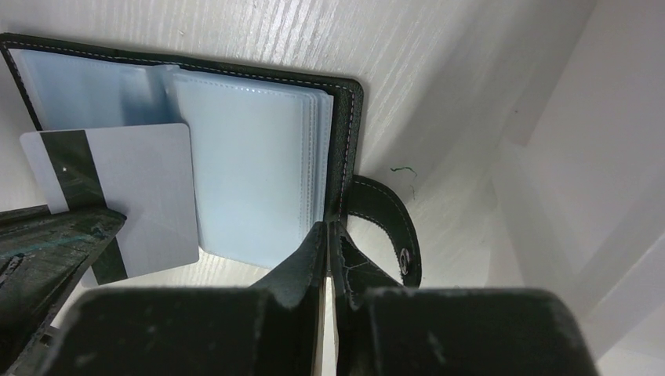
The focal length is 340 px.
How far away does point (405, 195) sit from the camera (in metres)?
0.147

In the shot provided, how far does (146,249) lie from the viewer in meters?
0.164

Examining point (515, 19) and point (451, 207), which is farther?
point (451, 207)

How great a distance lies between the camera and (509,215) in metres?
0.140

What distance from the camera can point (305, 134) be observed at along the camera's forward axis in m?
0.130

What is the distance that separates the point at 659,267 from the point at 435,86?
0.279 ft

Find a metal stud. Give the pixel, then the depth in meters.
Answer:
(402,254), 0.148 meters

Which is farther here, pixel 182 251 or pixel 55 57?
pixel 182 251

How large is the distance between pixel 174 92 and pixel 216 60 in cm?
2.1

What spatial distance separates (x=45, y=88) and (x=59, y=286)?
85 mm

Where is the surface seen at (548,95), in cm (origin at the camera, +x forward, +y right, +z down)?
(11.2, 7.3, -3.1)

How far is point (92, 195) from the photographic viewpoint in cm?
13.9

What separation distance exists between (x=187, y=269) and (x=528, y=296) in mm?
213

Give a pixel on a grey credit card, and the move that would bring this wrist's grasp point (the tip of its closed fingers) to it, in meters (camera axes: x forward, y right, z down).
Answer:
(132, 197), offset (-0.002, -0.085, -0.013)

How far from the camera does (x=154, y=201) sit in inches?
6.02

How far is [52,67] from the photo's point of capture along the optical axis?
139mm

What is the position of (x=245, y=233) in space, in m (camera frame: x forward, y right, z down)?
(0.167, -0.042, 0.022)

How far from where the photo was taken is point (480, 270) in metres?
0.160

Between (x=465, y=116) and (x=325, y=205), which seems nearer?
(x=465, y=116)
